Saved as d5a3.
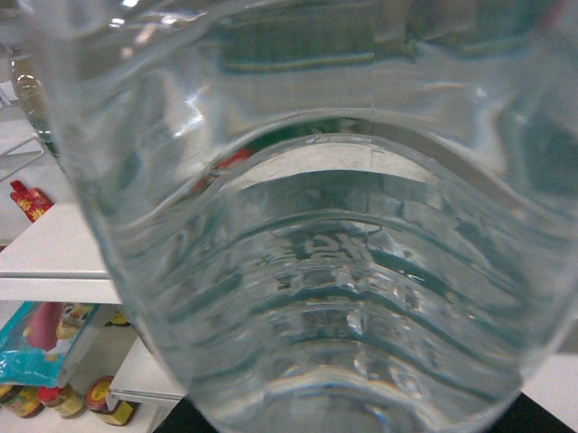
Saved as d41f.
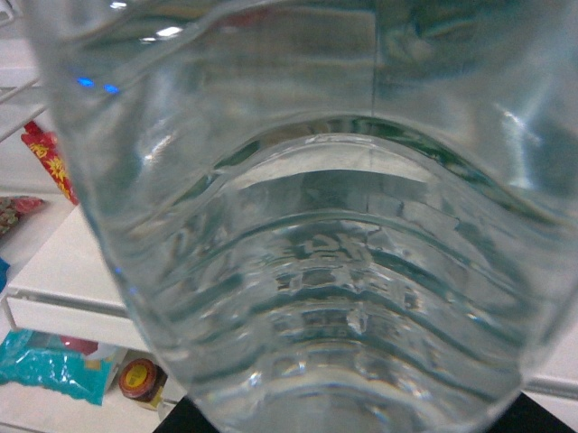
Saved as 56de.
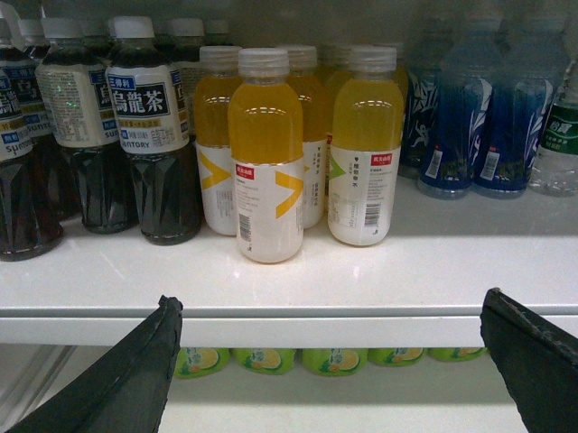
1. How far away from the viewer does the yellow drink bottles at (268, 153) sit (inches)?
11.4
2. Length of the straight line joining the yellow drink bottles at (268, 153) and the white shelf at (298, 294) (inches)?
4.8
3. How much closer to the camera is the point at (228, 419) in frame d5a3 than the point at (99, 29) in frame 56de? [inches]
10.3
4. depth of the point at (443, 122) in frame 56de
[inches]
17.3
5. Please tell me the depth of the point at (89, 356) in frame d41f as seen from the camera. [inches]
18.3
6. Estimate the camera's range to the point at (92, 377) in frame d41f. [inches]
17.7
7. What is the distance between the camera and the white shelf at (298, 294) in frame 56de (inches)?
12.2
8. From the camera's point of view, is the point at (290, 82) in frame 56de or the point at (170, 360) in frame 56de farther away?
point at (290, 82) in frame 56de
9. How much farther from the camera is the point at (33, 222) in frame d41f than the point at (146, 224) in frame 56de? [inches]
13.3
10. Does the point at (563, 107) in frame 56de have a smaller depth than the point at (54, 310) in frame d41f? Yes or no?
no
